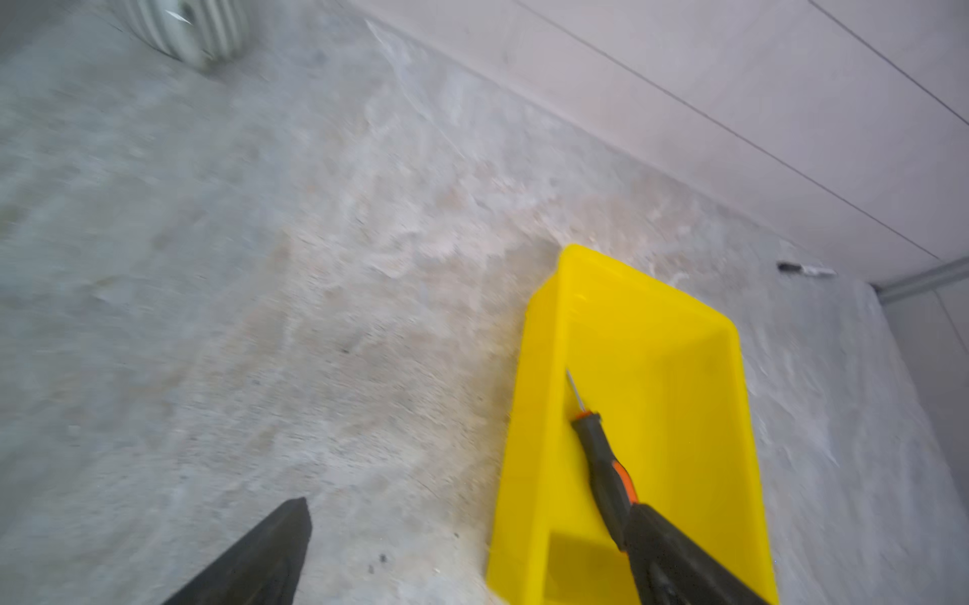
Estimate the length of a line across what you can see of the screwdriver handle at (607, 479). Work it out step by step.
Physical size ≈ 2.9 cm
Opposite edges: (591, 486), (627, 472)
Size in pixels = √((627 − 591)² + (486 − 472)²) = 39 px
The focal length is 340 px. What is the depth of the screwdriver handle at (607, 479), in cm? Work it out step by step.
Depth = focal length × physical size ÷ size in pixels = 340 × 2.9 ÷ 39 = 25.3 cm
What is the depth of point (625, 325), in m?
0.30
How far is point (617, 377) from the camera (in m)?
0.31
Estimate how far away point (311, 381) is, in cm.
22.9
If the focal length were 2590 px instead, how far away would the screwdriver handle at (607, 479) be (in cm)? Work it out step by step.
Depth = focal length × physical size ÷ size in pixels = 2590 × 2.9 ÷ 39 = 192.6 cm
